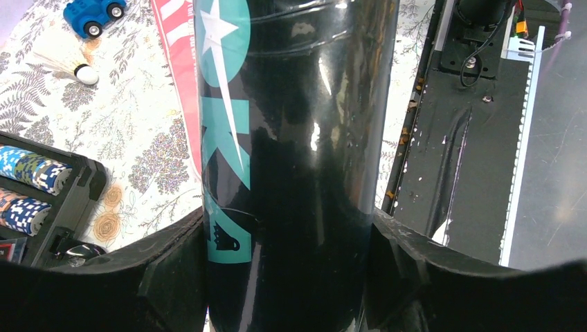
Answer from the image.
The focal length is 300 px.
* **the spot at (483, 164) distance to camera:** 351 mm
* **the spot at (371, 139) distance to camera:** 85 mm
* **measured depth of the spot at (255, 122):** 77 mm
